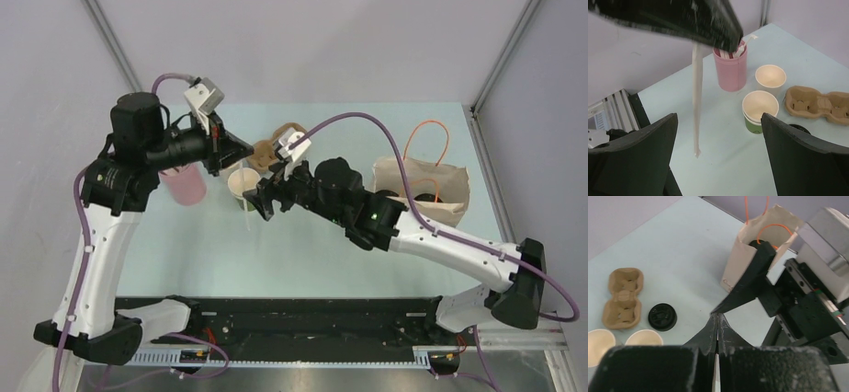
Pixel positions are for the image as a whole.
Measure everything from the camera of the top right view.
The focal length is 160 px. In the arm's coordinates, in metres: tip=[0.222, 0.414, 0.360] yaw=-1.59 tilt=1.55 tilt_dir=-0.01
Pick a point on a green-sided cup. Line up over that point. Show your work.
Green-sided cup: pixel (760, 107)
Where the gripper would land: (735, 184)
Error right in the image ≈ 0.081 m
Error up in the image ≈ 0.176 m
Image right, in the arm's axes = (cos(yaw), sin(yaw)) = (cos(-1.59), sin(-1.59)) = (-0.019, -1.000)
Image up, in the arm's axes = (-sin(yaw), cos(yaw)) = (1.000, -0.019)
Move = error right × image right + error up × image up = 0.081 × (-0.019, -1.000) + 0.176 × (1.000, -0.019) = (0.174, -0.084) m
Goal = tip + move = (0.222, 0.414) + (0.174, -0.084) = (0.396, 0.330) m
Length of the move = √(0.174² + (-0.084)²) = 0.193 m
Lined up before moving (within 0.02 m)? 0.193 ≥ 0.02, so no
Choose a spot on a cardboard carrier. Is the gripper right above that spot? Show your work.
Cardboard carrier: pixel (816, 104)
Where the gripper would land: (735, 184)
Error right in the image ≈ 0.249 m
Error up in the image ≈ 0.195 m
Image right, in the arm's axes = (cos(yaw), sin(yaw)) = (cos(-1.59), sin(-1.59)) = (-0.019, -1.000)
Image up, in the arm's axes = (-sin(yaw), cos(yaw)) = (1.000, -0.019)
Move = error right × image right + error up × image up = 0.249 × (-0.019, -1.000) + 0.195 × (1.000, -0.019) = (0.190, -0.253) m
Goal = tip + move = (0.222, 0.414) + (0.190, -0.253) = (0.412, 0.161) m
Length of the move = √(0.190² + (-0.253)²) = 0.316 m
Lined up (within 0.02 m)? 0.316 ≥ 0.02, so no
